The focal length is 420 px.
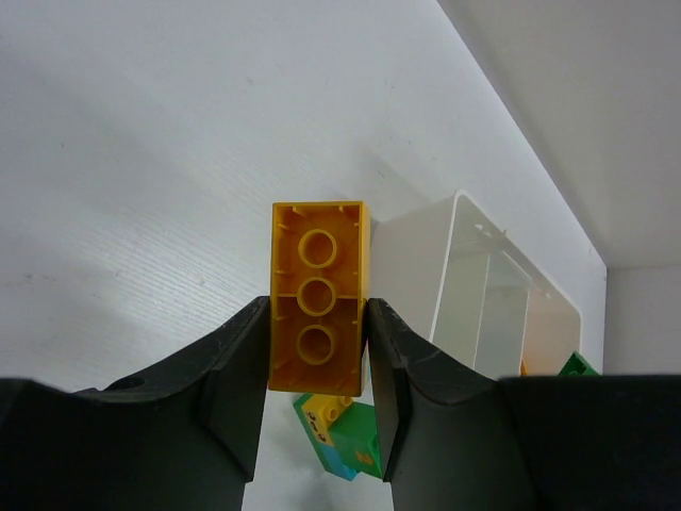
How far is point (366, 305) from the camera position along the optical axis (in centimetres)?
14.4

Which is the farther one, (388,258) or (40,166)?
(388,258)

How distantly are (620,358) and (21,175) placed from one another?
100.2cm

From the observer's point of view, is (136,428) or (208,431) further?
(208,431)

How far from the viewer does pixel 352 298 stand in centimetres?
13.4

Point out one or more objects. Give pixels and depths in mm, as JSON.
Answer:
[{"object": "yellow-orange brick", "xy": [316, 297], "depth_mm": 139}, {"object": "tray", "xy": [468, 267], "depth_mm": 396}]

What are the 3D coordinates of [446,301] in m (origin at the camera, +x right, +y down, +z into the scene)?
(0.099, 0.039, 0.398)

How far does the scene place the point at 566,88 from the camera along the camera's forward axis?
23.41 inches

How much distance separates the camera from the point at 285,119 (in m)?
0.32

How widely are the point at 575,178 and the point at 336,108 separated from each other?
566mm

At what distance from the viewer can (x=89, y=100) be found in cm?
23.0

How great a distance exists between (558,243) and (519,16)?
0.36 metres

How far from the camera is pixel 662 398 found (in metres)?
0.03

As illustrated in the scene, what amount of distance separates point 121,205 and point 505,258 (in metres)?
0.32

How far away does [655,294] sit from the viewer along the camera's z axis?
86.2 cm

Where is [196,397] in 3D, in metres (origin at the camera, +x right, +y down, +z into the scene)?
(-0.024, 0.022, 0.068)

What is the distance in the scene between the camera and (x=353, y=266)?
13.7cm

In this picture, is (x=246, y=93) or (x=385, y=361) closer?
(x=385, y=361)
